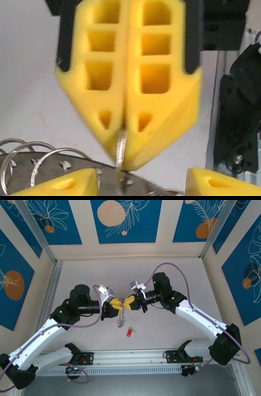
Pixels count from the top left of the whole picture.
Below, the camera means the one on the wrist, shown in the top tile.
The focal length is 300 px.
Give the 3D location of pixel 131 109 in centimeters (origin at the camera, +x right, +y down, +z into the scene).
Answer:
(0.0, 0.4, 9.8)

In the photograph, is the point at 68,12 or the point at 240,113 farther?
the point at 240,113

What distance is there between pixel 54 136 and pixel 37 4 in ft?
1.072

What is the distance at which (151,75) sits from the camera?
0.336ft

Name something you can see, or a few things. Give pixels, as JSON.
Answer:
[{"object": "keyring", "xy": [7, 164]}]

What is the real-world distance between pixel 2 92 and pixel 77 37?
1.347 feet

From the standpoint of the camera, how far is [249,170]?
0.468 meters

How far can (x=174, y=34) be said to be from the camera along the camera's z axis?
100mm

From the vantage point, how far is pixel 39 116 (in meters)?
0.460

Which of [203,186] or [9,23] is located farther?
[9,23]

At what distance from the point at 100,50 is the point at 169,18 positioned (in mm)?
28

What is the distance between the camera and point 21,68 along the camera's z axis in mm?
512

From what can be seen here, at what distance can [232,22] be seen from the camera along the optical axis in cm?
14.5

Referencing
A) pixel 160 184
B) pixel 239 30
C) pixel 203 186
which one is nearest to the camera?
pixel 203 186

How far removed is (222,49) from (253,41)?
600mm

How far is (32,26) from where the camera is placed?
0.584m

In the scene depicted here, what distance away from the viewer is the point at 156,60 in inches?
3.92

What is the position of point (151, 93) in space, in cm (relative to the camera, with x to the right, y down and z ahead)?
(0.8, -0.2, 10.8)
